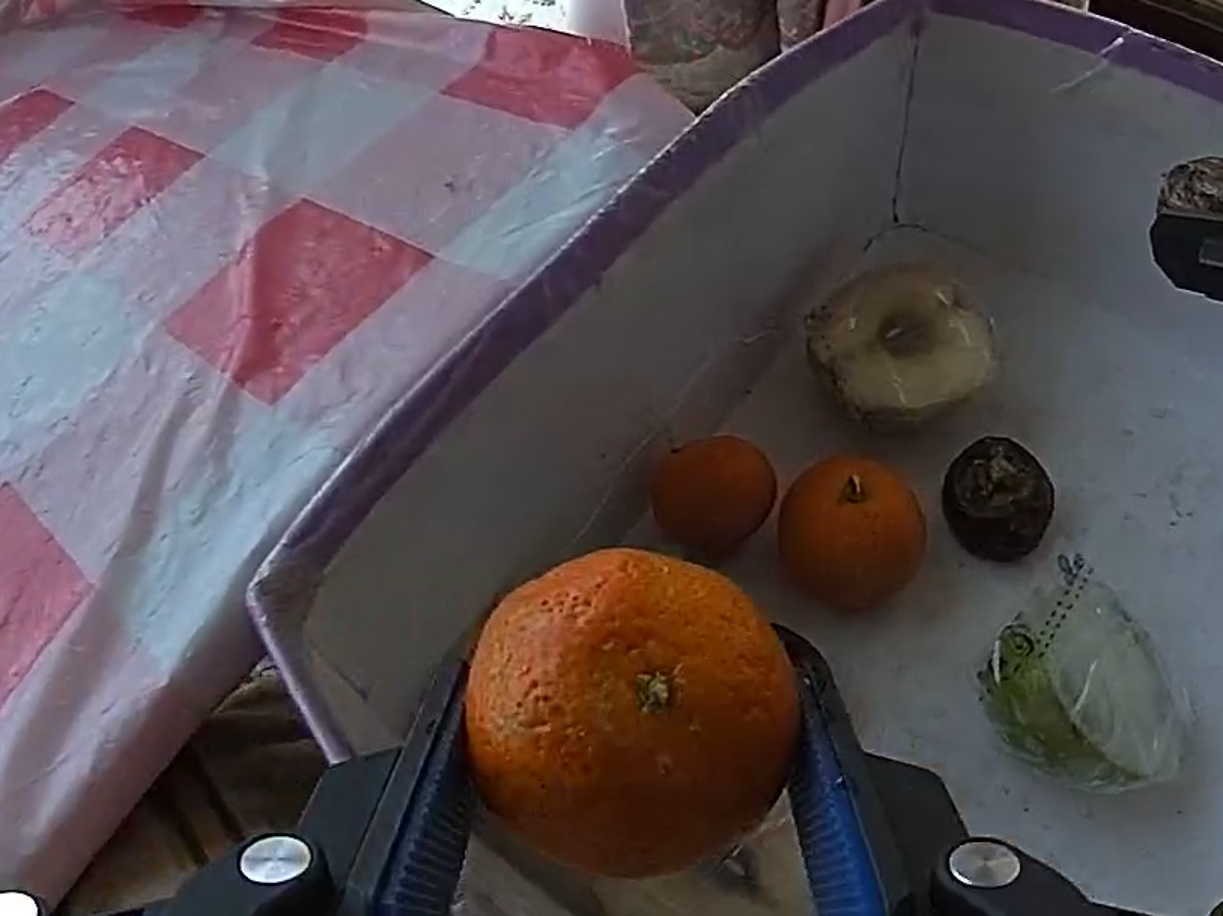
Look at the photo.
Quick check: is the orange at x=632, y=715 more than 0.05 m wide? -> No
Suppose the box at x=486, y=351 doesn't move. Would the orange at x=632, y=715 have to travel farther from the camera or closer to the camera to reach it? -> farther
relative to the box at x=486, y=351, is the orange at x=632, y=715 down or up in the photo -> down
